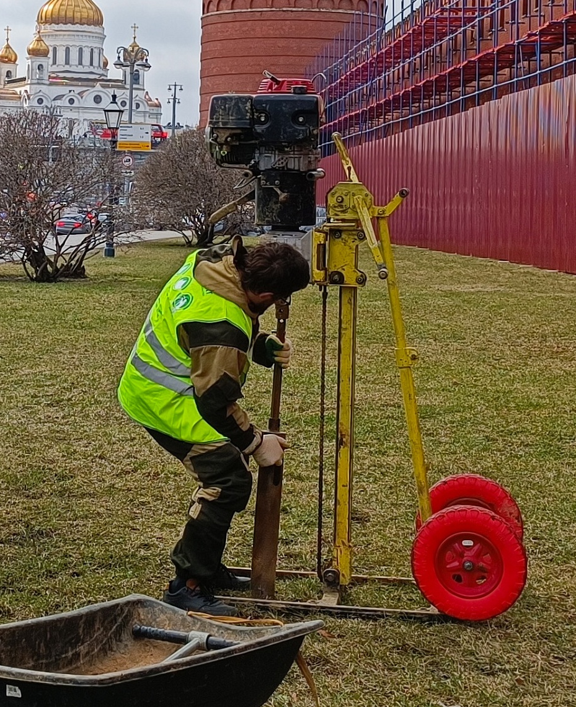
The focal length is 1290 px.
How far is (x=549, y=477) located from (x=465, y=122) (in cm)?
2274

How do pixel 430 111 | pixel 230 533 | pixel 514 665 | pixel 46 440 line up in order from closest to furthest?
pixel 514 665 → pixel 230 533 → pixel 46 440 → pixel 430 111

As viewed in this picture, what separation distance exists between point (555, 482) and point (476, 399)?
2.56 metres

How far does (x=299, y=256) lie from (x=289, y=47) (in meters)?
59.8

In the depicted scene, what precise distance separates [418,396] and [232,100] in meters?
5.08

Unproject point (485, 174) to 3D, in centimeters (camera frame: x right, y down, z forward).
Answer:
(411, -373, 2690)

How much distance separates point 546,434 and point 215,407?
408cm

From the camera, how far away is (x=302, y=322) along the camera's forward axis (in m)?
14.7

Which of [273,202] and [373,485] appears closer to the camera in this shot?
[273,202]

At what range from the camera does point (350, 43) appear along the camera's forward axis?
6070 centimetres

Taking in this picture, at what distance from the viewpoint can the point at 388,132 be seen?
1734 inches

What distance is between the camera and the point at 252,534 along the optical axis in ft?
18.9

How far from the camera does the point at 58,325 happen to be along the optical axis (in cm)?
1426

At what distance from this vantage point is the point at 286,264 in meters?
4.13

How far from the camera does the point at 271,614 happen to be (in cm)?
459

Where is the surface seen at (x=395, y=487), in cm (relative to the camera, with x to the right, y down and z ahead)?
(55, 68, 655)

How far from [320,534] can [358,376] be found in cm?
554

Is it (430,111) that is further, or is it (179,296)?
(430,111)

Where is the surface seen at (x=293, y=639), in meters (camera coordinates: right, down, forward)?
(0.01, 0.72, 3.24)

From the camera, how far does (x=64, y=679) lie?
9.18 feet

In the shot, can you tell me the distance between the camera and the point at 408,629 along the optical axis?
174 inches

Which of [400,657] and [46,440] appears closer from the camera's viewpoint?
[400,657]

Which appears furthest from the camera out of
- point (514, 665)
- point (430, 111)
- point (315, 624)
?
point (430, 111)
